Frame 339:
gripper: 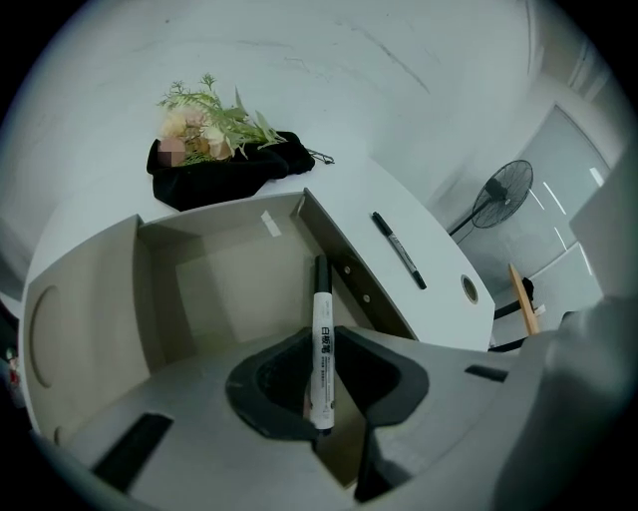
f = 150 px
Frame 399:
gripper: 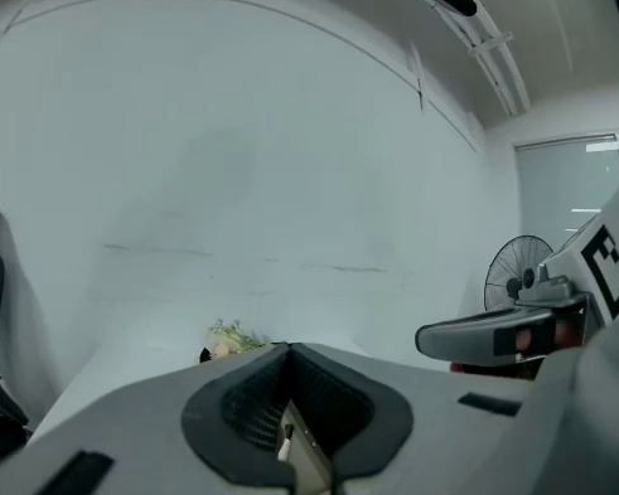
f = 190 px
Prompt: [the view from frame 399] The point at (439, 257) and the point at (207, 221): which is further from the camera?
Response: The point at (439, 257).

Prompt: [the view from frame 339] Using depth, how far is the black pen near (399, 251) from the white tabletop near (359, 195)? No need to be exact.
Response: 0.14 m.

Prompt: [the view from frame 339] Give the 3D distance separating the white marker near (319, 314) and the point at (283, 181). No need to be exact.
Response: 0.21 m.

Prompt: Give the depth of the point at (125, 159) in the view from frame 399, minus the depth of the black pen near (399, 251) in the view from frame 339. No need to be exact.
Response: 0.15 m.

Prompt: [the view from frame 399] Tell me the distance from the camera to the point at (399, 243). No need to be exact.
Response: 0.86 m.

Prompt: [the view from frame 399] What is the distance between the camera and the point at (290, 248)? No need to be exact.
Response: 0.62 m.

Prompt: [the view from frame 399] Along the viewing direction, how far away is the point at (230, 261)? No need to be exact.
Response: 0.53 m.

